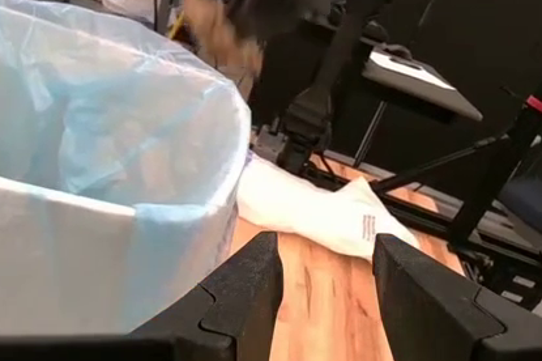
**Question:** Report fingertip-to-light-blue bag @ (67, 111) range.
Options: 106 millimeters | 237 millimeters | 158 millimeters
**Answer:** 237 millimeters

